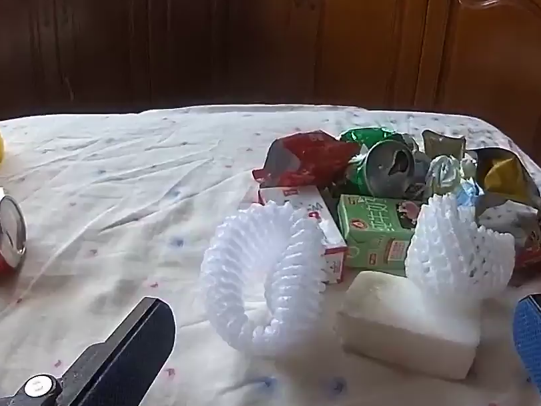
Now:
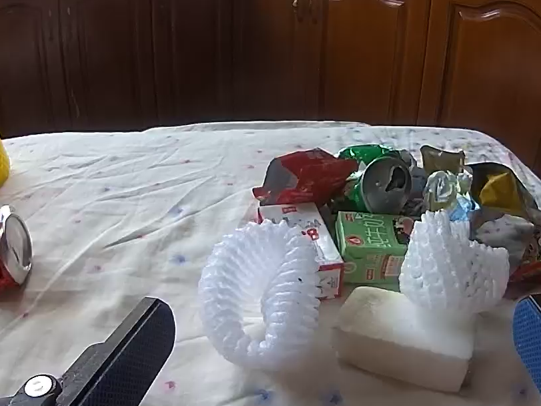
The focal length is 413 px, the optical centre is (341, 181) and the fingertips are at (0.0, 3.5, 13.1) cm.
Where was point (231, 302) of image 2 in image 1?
[235, 286]
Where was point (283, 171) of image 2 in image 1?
[285, 153]
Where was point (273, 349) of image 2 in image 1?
[279, 335]
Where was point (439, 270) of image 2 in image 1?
[447, 254]
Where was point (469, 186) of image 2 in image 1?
[474, 171]
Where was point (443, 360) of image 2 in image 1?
[450, 346]
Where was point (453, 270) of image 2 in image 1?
[461, 255]
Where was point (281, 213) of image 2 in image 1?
[283, 195]
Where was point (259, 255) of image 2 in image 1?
[262, 238]
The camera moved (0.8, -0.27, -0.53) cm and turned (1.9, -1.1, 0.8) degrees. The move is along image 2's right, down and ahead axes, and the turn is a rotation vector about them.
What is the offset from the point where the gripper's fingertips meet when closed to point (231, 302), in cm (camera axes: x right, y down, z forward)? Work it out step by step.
Match in image 1: (235, 286)
Lens distortion: too large to triangulate
Estimated depth ≈ 19.6 cm
Right of the camera ≈ -5.5 cm
Down from the camera ≈ 6.1 cm
Offset = (right, down, depth) - fingertips = (-5.5, 6.1, 19.6) - (0.0, 3.5, 13.1) = (-5.5, 2.6, 6.5) cm
Between the fingers? no
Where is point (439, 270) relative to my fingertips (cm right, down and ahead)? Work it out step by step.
Match in image 1: (447, 254)
Lens distortion: small
Corrected for the turn = (447, 254) rotated by (-1.9, 1.1, -0.8) degrees = (457, 267)
Shift in x = 457 - 439 = 18 px
Pixels from centre = 457 - 341 = 116 px
Depth = (focal length × move right - pixels from centre × move ahead) / shift = (413 × 0.8 - 116 × (-0.53)) / 18 = (330.4 - (-61.48)) / 18 = 391.88 / 18 = 21.8 cm
Right of the camera ≈ 5.4 cm
Down from the camera ≈ 4.9 cm
Offset = (right, down, depth) - fingertips = (5.4, 4.9, 21.8) - (0.0, 3.5, 13.1) = (5.4, 1.4, 8.7) cm
Between the fingers? no
